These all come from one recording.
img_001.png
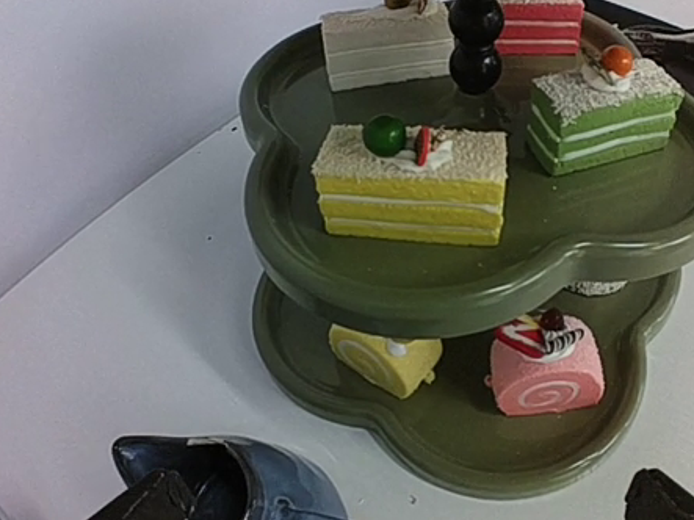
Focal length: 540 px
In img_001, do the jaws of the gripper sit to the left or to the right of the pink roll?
left
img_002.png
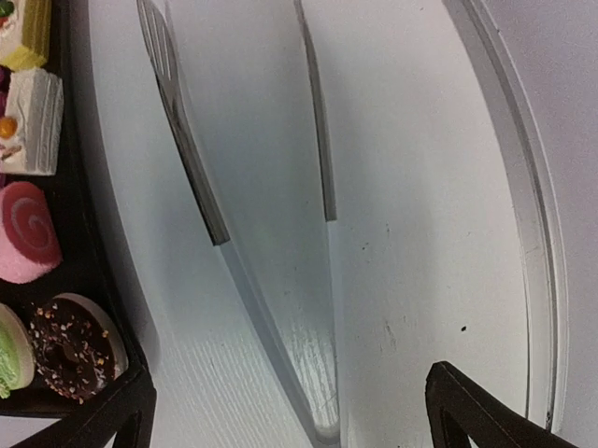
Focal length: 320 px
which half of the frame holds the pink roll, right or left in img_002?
left
